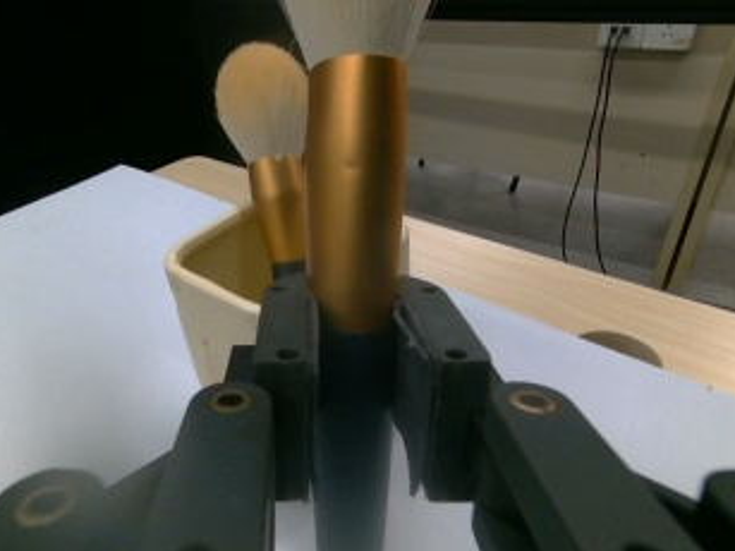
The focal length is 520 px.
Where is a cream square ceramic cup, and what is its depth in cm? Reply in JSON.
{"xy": [216, 262], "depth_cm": 23.5}
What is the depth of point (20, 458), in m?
0.275
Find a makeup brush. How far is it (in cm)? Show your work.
Position in the image: (259, 77)
Opposite edges: (260, 44), (260, 233)
Size in the image = 233 - 44 = 189 px
True size ≈ 8.0 cm
Depth = focal length · true size / size in the image = 520 · 8.0 / 189 = 22.0 cm
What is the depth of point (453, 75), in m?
1.403
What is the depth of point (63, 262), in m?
0.447
